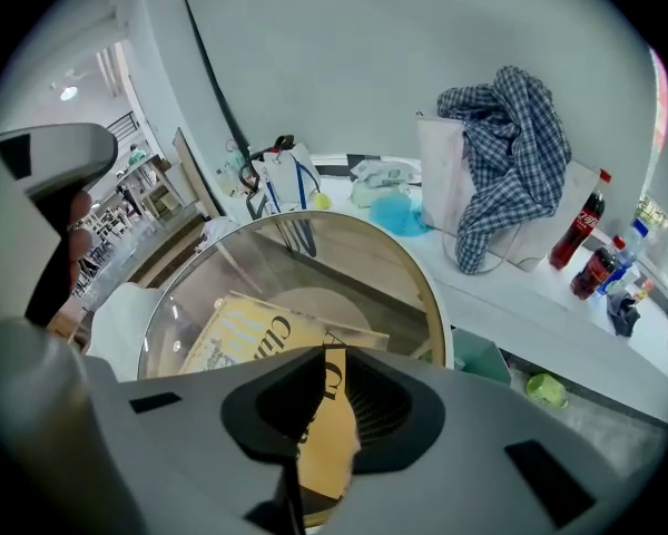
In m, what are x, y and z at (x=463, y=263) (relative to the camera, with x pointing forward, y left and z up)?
(0.273, -0.247, 0.007)

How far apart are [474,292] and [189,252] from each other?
1980 mm

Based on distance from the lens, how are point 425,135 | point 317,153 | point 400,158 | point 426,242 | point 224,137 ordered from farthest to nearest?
point 224,137, point 317,153, point 400,158, point 426,242, point 425,135

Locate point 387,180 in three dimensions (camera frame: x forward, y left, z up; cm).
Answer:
(40.5, -14.4, 23.3)

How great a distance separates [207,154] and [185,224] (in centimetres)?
108.6

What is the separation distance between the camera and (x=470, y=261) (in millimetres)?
255

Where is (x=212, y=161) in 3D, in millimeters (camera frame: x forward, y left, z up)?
(820, 780, 679)

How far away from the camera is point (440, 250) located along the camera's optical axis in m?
0.335

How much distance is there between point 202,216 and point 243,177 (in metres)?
1.361

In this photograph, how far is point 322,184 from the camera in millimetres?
682

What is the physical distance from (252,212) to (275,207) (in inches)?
9.51

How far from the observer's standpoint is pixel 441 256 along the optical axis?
325 mm

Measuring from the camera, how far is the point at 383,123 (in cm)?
37.4

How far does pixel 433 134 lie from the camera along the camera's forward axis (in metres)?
0.247

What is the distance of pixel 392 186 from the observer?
418mm

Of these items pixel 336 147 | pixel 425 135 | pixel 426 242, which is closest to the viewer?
pixel 425 135

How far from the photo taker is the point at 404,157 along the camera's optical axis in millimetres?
410

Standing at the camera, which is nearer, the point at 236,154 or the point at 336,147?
the point at 336,147

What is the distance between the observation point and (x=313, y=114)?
1.577 ft

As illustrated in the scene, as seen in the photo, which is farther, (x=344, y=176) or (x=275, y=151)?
(x=344, y=176)

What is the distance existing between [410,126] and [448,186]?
216mm

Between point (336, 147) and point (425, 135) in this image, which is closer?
point (425, 135)

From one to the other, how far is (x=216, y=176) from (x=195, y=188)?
957 mm
